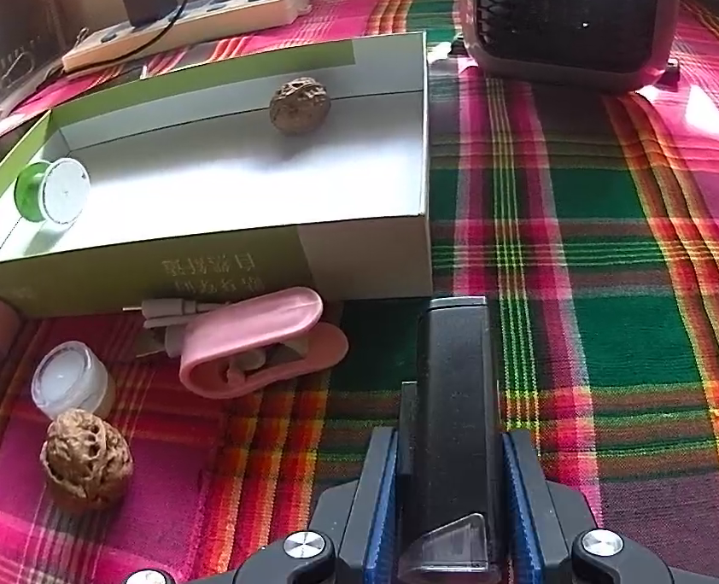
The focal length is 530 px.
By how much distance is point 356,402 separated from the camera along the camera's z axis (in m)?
0.148

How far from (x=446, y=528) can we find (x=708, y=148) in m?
0.221

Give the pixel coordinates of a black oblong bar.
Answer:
[454,414]

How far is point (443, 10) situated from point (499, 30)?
0.540 ft

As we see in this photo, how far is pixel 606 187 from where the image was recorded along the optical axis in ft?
0.642

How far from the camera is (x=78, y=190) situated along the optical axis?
0.241 m

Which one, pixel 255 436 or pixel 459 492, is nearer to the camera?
pixel 459 492

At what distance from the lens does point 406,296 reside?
170 millimetres

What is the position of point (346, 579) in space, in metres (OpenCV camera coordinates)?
(-0.003, 0.043, 0.071)

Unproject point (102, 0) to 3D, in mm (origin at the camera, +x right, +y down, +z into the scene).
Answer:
(-358, -383, 562)

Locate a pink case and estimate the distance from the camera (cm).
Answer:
(254, 346), 13.9 cm

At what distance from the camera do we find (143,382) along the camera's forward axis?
0.168 m

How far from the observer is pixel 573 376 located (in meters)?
0.140

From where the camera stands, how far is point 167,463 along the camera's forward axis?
0.476 ft

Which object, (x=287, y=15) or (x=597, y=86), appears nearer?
(x=597, y=86)

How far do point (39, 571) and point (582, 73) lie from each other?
1.033 feet

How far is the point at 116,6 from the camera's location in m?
0.567

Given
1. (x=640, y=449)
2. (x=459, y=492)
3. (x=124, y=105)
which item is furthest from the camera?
(x=124, y=105)

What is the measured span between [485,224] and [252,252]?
8.6 cm
